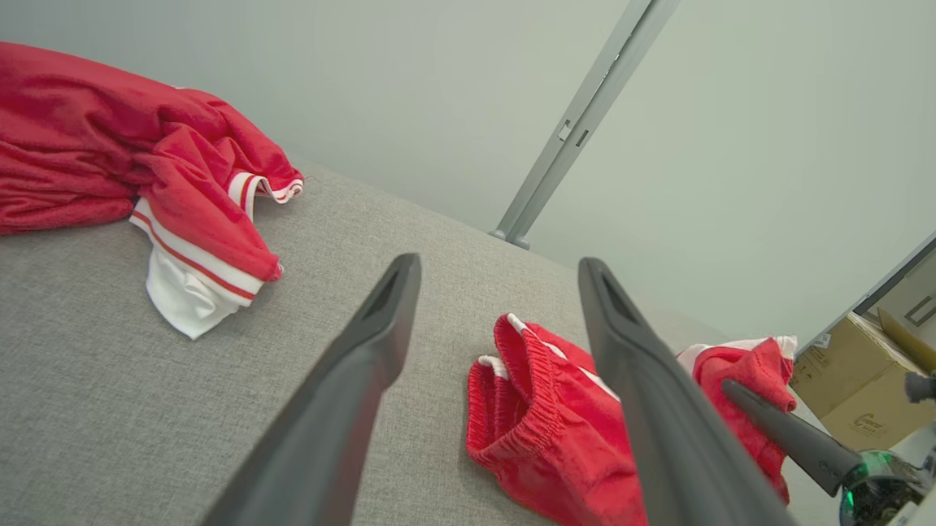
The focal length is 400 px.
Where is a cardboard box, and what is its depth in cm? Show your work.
Position in the image: (850, 373)
Opposite edges: (828, 342), (906, 435)
Apparent size = √((906 - 828)² + (435 - 342)²) = 121 px
Physical size ≈ 32.9 cm
Depth = focal length · physical size / apparent size = 400 · 32.9 / 121 = 108.8 cm
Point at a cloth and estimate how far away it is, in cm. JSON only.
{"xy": [91, 137], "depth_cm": 20.3}
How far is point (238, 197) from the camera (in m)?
0.250
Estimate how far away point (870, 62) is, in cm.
67.9
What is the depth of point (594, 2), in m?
0.576
